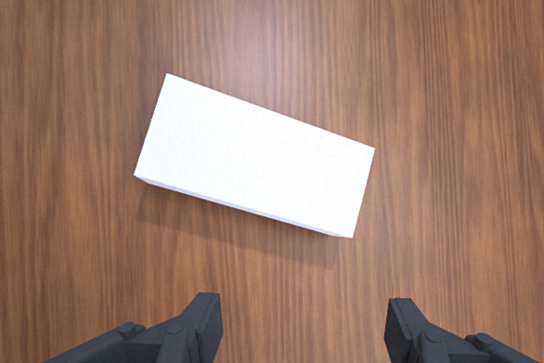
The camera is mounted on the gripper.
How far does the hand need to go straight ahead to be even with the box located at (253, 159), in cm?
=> roughly 10.8 cm
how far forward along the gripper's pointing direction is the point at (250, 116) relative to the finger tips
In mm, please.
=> roughly 118 mm
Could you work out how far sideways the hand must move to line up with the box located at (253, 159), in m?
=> 0.035 m to the left
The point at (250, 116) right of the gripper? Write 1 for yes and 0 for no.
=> 0
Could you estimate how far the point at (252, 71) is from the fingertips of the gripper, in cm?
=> roughly 20.6 cm
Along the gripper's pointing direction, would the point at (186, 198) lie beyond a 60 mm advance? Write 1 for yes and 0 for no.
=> 1
